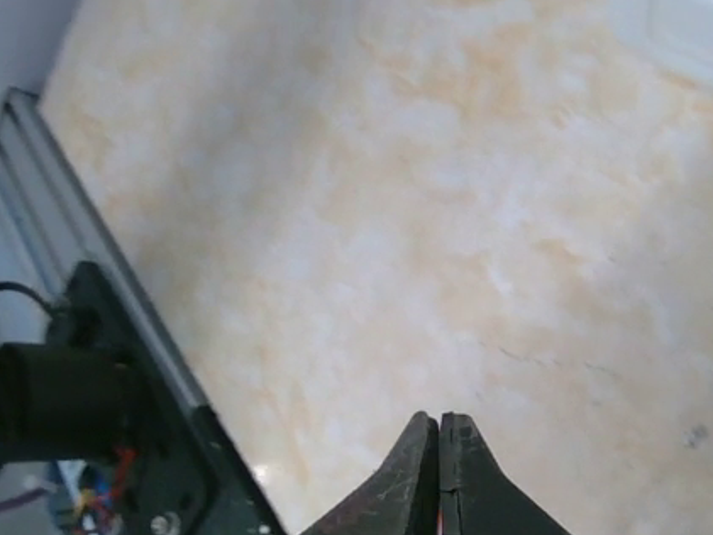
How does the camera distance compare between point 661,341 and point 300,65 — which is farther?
point 300,65

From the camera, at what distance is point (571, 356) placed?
0.245 m

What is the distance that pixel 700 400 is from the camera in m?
0.211

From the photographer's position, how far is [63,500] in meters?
0.471

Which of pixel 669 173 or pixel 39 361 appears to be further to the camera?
pixel 39 361

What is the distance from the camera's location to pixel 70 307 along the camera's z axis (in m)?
0.479

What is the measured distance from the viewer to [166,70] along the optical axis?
1.529 ft

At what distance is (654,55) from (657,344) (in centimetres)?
8.8

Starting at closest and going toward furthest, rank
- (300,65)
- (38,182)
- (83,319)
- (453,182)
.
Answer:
(453,182)
(300,65)
(83,319)
(38,182)

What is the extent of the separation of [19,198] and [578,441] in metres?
0.490

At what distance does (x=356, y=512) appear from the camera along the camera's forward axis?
0.297 feet

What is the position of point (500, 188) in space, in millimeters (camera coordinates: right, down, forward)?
(55, -30, 278)

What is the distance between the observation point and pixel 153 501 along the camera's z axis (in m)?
0.394

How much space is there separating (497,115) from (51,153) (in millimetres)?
387

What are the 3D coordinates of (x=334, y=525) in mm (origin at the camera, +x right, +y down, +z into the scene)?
(-3, 31, 87)

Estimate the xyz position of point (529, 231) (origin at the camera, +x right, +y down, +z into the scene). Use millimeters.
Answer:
(64, -13, 266)

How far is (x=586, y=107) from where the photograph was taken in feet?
0.839

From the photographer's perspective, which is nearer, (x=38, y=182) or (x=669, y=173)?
(x=669, y=173)

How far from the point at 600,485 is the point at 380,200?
0.154 metres

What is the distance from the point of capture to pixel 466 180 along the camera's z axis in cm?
29.0

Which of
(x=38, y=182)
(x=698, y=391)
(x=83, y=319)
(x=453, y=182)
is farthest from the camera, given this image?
(x=38, y=182)

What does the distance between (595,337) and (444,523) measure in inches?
6.58

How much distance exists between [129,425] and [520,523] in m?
0.365
